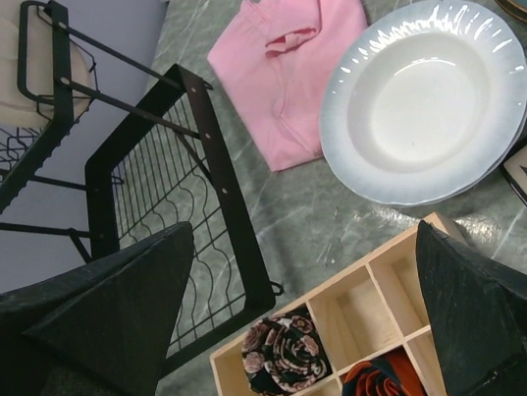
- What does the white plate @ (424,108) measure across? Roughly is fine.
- 203 millimetres
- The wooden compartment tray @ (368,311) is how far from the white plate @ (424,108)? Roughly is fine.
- 218 millimetres
